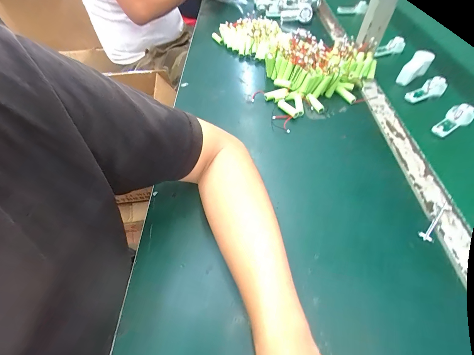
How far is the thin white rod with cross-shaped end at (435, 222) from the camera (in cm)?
32.2
